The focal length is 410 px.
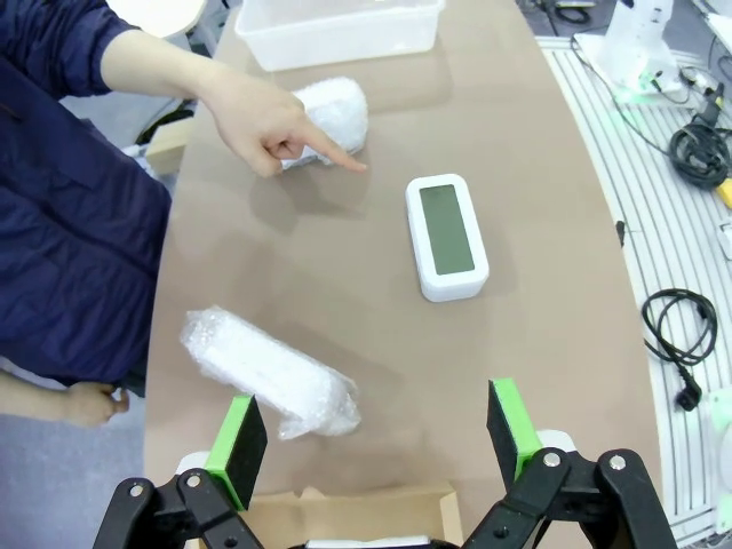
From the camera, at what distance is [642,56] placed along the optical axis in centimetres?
62.0

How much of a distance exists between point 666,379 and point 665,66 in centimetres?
65.1

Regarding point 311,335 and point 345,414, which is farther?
point 311,335

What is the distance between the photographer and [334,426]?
0.392 metres

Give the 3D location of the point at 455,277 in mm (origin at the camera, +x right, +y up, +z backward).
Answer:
(87, 4, -413)

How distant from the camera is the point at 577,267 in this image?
44.9 centimetres

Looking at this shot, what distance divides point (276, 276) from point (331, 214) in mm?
103

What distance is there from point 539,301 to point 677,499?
16.03 inches

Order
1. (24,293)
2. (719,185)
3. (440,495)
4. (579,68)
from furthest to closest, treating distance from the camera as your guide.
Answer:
(579,68), (719,185), (24,293), (440,495)

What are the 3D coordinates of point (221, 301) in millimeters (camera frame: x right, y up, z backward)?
(-181, -25, -484)

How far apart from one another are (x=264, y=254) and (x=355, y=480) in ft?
0.936

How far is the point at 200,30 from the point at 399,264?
1033 millimetres

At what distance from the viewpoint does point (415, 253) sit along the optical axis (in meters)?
0.441

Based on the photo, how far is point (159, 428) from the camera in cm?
43.1

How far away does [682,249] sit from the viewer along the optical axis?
57.4 cm

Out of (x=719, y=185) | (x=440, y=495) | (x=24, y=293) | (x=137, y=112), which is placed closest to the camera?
(x=440, y=495)

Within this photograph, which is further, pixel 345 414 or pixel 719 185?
pixel 719 185

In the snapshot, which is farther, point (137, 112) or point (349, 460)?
point (137, 112)

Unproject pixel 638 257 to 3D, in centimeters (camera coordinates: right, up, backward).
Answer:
(43.8, 3.8, -57.9)

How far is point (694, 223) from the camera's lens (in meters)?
0.588

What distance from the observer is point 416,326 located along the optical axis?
44.7 centimetres

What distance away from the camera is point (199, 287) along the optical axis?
49.5 centimetres

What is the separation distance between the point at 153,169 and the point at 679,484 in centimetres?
198.5
